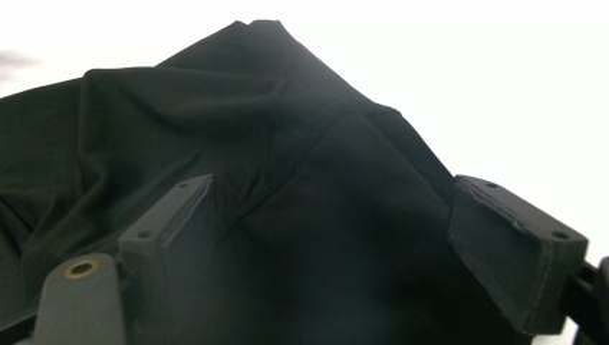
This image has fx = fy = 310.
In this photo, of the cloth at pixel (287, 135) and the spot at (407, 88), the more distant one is the spot at (407, 88).
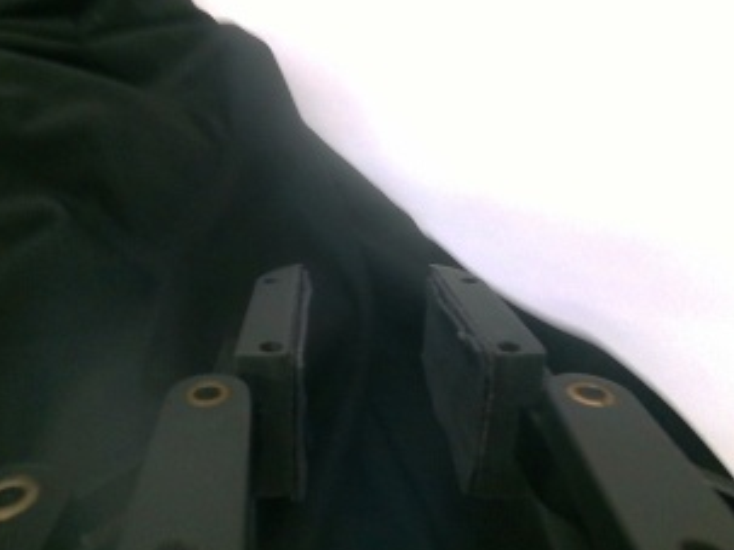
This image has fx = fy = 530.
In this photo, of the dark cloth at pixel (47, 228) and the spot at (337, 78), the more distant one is the spot at (337, 78).
